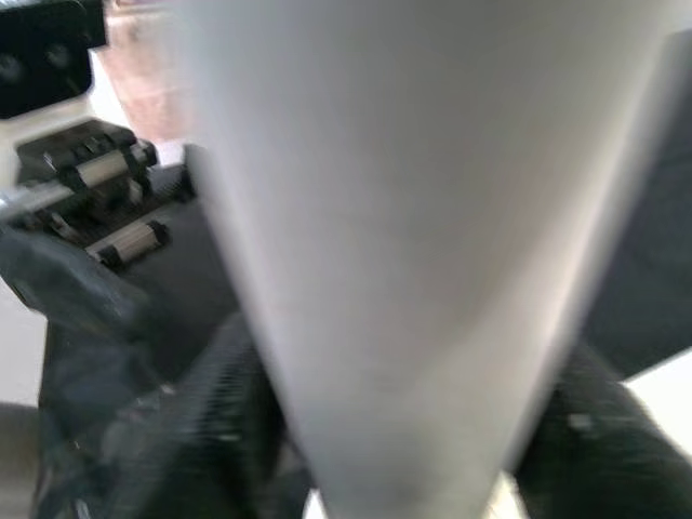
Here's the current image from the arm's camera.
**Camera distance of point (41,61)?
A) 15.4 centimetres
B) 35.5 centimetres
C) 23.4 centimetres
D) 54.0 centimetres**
A) 15.4 centimetres

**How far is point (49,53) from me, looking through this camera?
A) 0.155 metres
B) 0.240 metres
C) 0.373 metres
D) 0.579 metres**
A) 0.155 metres

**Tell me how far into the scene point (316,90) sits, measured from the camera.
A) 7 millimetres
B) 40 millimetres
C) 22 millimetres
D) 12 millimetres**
B) 40 millimetres

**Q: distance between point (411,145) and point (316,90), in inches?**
0.4 inches

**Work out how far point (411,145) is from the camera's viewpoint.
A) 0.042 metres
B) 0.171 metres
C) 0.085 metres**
A) 0.042 metres

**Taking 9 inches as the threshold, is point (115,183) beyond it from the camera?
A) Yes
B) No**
B) No

